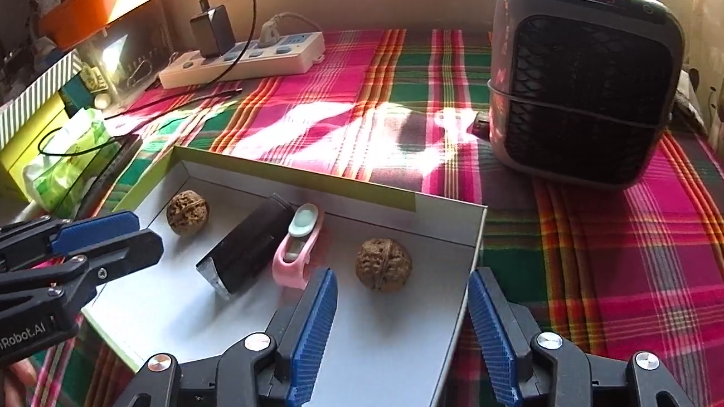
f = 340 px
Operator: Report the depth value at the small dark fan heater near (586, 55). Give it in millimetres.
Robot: Approx. 152 mm
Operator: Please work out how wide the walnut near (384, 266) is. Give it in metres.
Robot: Approx. 0.028 m
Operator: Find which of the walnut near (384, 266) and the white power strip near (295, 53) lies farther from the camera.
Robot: The white power strip
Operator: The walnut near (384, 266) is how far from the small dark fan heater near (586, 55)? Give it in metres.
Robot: Approx. 0.151 m
